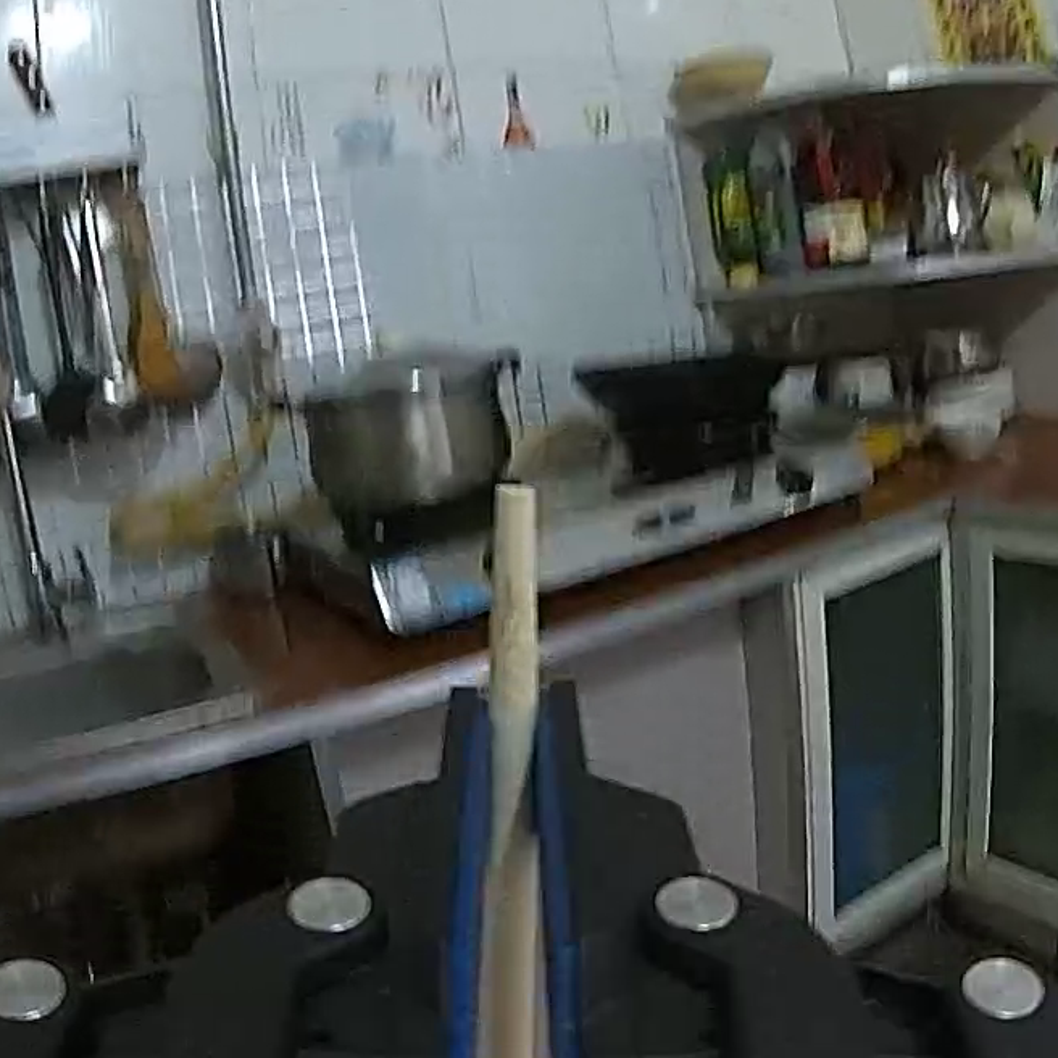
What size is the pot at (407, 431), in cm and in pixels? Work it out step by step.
Physical size ≈ 23.6 cm
Edges: (308, 447), (507, 422)
Apparent size = sqrt((507 - 308)^2 + (447 - 422)^2) = 201 px
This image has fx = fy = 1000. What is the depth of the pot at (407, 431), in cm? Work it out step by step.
Depth = focal length * physical size / apparent size = 1000 * 23.6 / 201 = 117.4 cm
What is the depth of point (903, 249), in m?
1.609
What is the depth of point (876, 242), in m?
1.623
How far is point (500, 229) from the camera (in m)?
1.611
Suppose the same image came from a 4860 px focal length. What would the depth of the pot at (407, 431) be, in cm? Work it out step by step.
Depth = focal length * physical size / apparent size = 4860 * 23.6 / 201 = 570.6 cm
